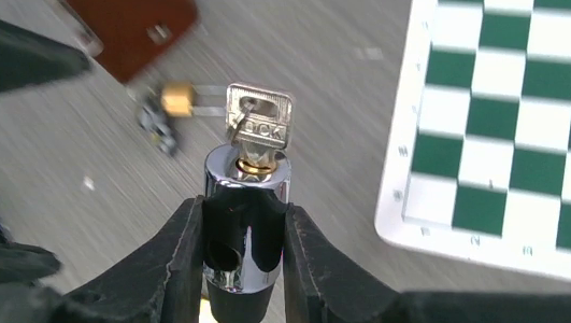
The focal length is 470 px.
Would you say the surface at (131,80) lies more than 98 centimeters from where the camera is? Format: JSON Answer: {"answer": false}
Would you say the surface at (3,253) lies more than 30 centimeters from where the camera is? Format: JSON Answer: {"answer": false}
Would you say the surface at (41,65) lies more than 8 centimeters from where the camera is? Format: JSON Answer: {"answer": true}
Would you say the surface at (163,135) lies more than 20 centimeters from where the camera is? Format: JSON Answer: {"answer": true}
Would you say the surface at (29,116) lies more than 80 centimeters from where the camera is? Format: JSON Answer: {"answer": false}
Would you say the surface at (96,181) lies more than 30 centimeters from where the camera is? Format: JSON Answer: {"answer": true}
